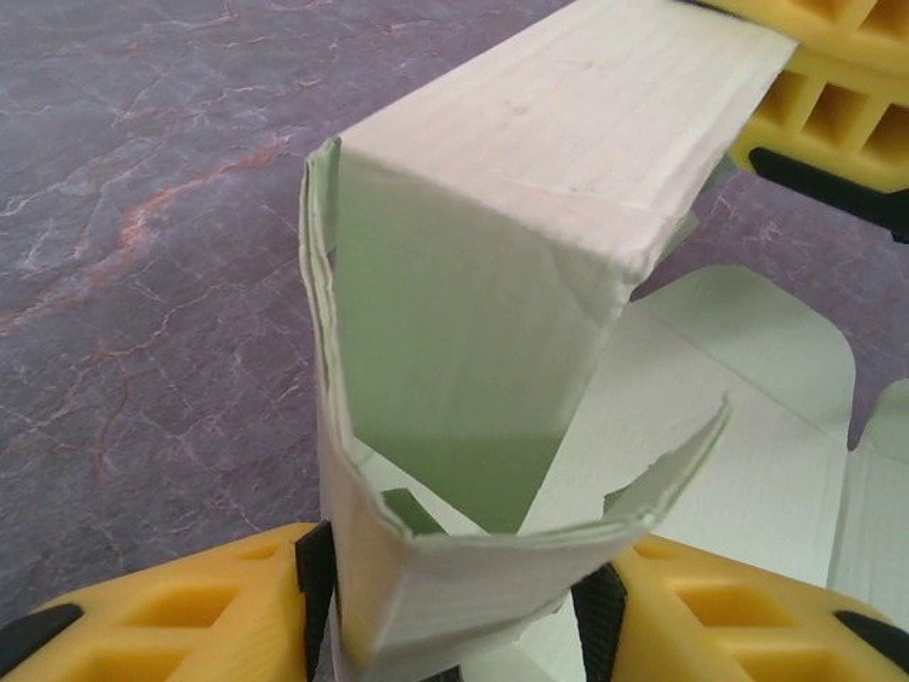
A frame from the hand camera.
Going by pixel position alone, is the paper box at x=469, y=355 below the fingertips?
no
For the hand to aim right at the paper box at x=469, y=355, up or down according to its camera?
up
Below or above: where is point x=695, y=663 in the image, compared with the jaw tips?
below
